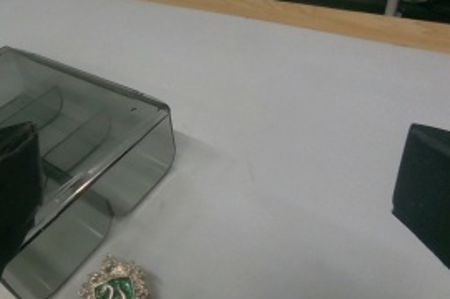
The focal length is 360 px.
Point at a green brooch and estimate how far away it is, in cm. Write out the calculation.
Position in the image: (117, 291)
Edge pixels: (82, 285), (146, 285)
Apparent size = 146 - 82 = 64 px
True size ≈ 3.2 cm
Distance = focal length * true size / apparent size = 360 * 3.2 / 64 = 18.0 cm
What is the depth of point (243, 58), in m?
0.336
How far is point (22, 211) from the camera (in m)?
0.075
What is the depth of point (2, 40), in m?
0.439
